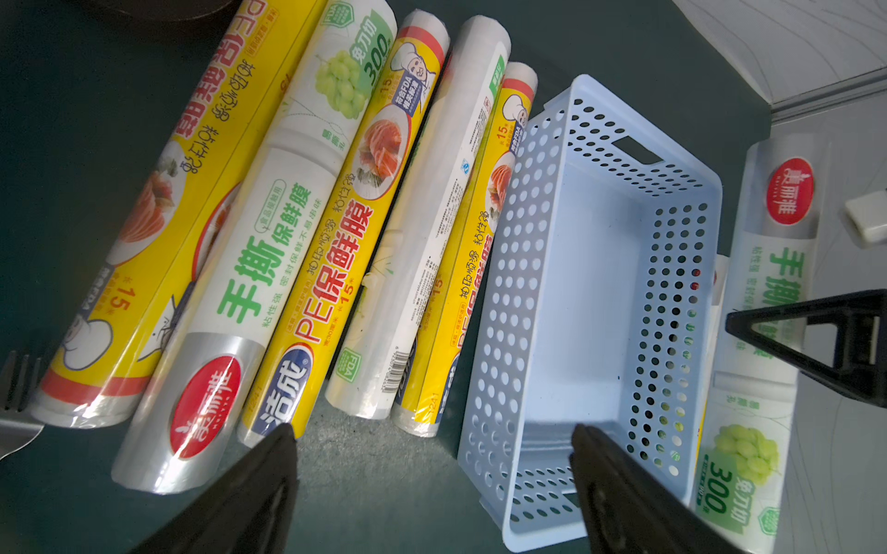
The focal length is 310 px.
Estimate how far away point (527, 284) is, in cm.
26.1
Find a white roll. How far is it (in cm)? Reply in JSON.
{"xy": [398, 281], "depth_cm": 21.9}
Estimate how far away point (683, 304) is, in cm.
36.9
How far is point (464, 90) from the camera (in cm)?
24.3
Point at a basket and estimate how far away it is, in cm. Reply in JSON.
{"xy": [592, 345], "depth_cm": 37.4}
